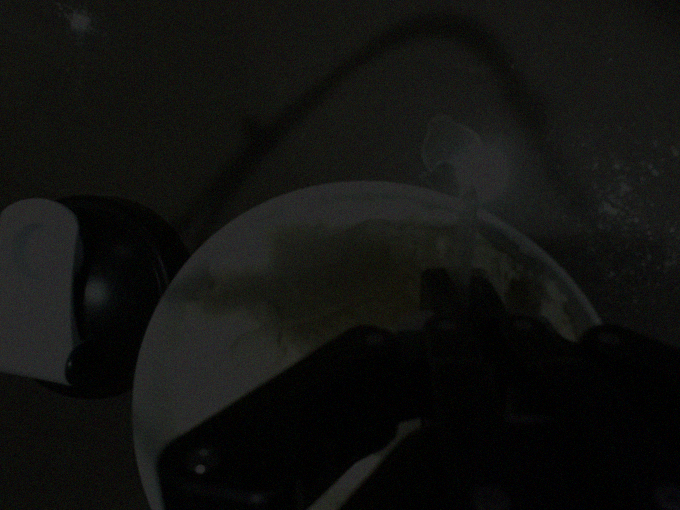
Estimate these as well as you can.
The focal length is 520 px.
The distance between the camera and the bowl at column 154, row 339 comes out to 7 in.
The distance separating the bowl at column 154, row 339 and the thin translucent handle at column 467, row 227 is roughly 4 in.
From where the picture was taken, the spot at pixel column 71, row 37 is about 10 in away.
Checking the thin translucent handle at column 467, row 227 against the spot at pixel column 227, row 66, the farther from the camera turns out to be the spot at pixel column 227, row 66.
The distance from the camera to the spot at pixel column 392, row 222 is 7 in.
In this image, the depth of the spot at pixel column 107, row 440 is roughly 11 in.
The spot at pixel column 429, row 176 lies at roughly 9 in from the camera.
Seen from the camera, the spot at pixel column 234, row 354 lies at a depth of 7 in.
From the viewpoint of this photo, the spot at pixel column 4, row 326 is 9 in away.
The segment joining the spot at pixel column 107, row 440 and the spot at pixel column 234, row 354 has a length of 5 in.
